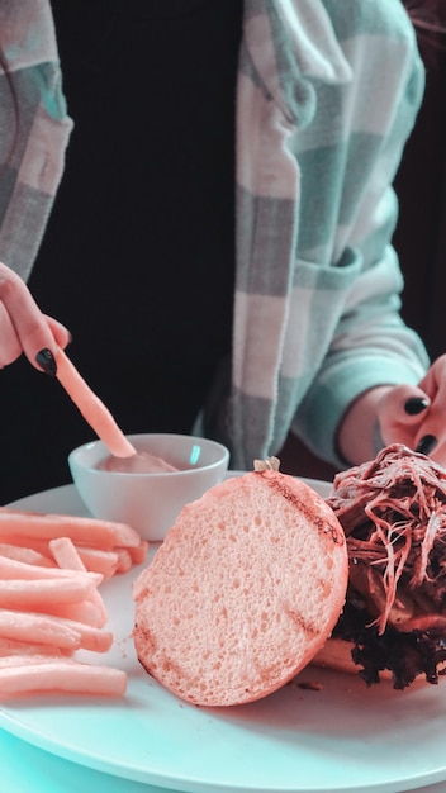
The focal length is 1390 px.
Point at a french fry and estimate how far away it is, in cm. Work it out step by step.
Location: (91, 408)
Edge pixels: (56, 356), (127, 456)
Apparent size = sqrt((127 - 56)^2 + (456 - 356)^2) = 123 px
Real size: about 6.4 cm
Distance from the camera = focal length * real size / apparent size = 1390 * 6.4 / 123 = 72.3 cm
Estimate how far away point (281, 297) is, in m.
0.931
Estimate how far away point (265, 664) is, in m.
0.598
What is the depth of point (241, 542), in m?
0.627
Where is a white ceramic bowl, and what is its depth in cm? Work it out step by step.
Location: (148, 488)
Edge pixels: (79, 493), (227, 466)
Apparent size = sqrt((227 - 79)^2 + (493 - 466)^2) = 150 px
Real size: about 8.2 cm
Distance from the camera = focal length * real size / apparent size = 1390 * 8.2 / 150 = 76.0 cm
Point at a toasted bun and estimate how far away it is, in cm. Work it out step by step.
Location: (242, 590)
Edge pixels: (171, 689), (311, 489)
Apparent size = sqrt((311 - 171)^2 + (689 - 489)^2) = 244 px
Real size: about 10.8 cm
Distance from the camera = focal length * real size / apparent size = 1390 * 10.8 / 244 = 61.5 cm
